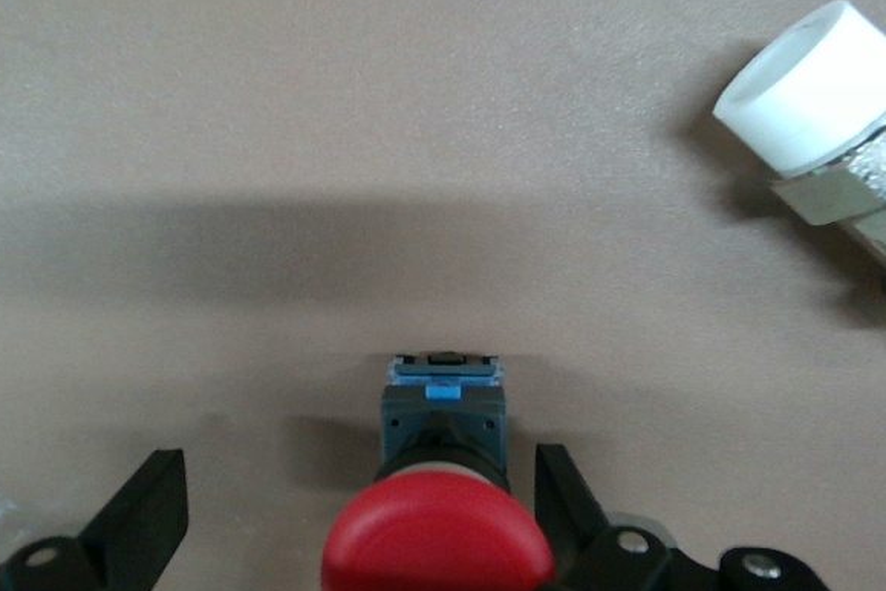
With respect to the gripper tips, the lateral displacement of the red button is 1.5 cm right.
